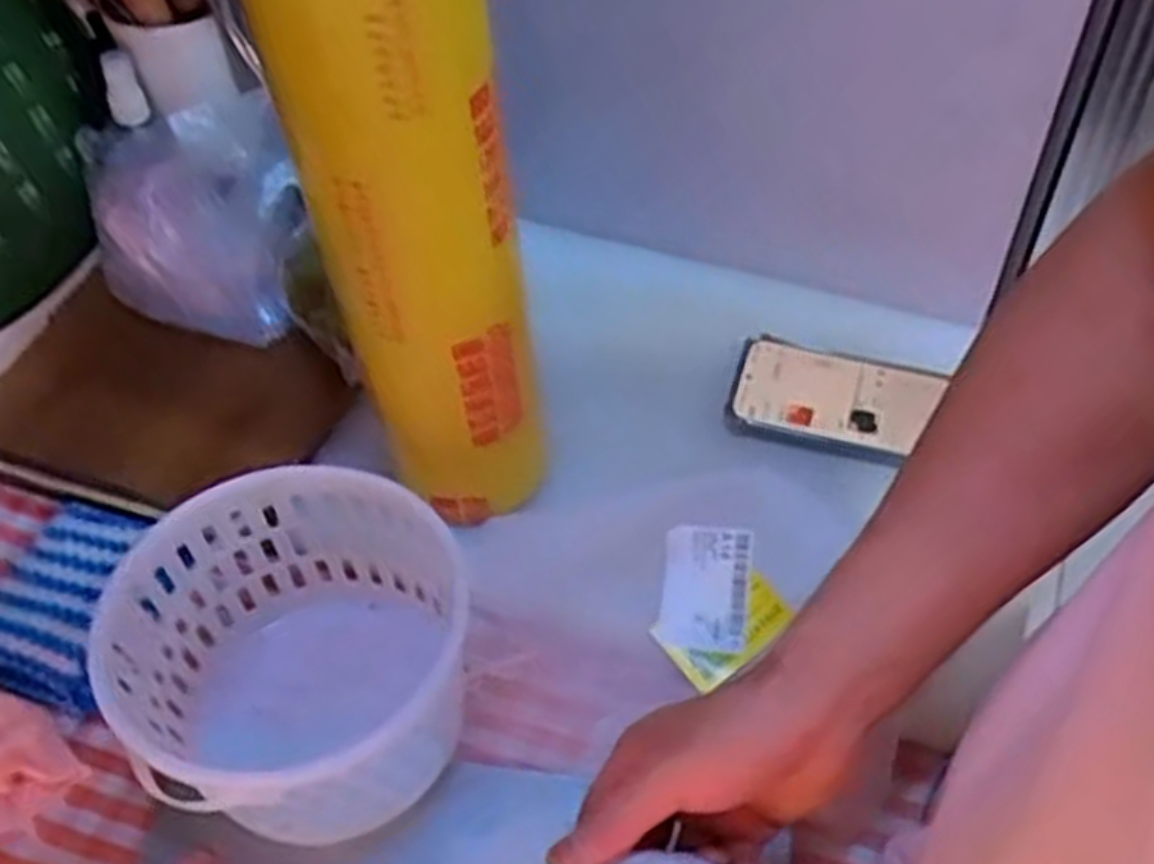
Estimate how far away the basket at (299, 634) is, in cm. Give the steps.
Edges: (86, 656), (464, 656)
Physical size ≈ 19.7 cm
Size in the image = 464 - 86 = 378 px
Focal length ≈ 1150 px
Depth = focal length × physical size / size in the image = 1150 × 19.7 / 378 = 59.9 cm
